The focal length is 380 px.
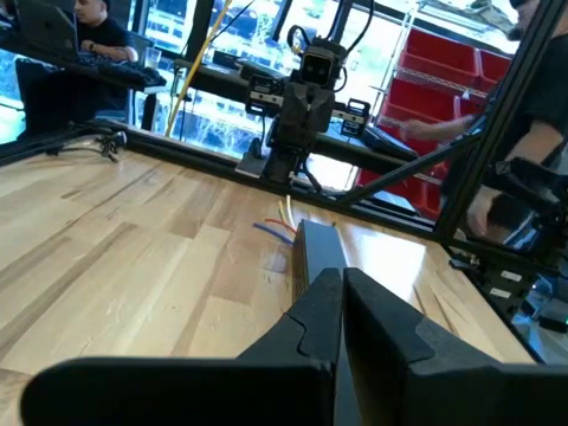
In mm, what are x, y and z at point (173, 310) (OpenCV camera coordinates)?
(-95, 85, 334)

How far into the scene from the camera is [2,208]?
0.40 meters

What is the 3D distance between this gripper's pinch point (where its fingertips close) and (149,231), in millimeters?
374

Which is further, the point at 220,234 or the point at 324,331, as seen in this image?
the point at 220,234

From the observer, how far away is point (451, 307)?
1.677 feet

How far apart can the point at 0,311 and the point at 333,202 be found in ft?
1.81

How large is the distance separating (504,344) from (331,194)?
0.41m

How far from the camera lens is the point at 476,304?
0.54m

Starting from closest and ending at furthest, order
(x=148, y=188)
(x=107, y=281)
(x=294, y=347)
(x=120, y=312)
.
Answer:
(x=294, y=347) < (x=120, y=312) < (x=107, y=281) < (x=148, y=188)

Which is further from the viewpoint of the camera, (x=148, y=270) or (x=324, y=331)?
(x=148, y=270)

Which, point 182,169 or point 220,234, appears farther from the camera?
point 182,169

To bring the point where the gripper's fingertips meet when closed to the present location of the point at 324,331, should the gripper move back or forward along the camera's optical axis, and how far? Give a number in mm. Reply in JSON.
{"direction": "back", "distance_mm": 43}

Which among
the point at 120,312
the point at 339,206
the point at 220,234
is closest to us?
the point at 120,312

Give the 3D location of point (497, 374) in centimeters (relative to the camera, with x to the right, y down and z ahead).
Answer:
(1.9, 1.5, 3.3)

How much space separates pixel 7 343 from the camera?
0.846ft

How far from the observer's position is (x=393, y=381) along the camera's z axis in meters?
0.06

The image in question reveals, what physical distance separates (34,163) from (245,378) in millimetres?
587

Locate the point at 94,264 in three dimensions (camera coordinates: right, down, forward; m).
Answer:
(-0.175, 0.048, 0.359)

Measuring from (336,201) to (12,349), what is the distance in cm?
56.8

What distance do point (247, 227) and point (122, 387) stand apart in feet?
1.66

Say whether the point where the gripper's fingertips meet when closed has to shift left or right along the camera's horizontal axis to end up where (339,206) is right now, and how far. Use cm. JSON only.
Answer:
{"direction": "right", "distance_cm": 9.2}

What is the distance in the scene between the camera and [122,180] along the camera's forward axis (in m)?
0.55

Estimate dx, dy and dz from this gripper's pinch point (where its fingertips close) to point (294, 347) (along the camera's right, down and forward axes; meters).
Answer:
(-0.013, 0.001, -0.049)

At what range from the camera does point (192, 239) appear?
457 mm

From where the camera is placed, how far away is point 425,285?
1.789 ft

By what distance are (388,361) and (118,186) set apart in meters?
0.53

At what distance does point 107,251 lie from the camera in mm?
383
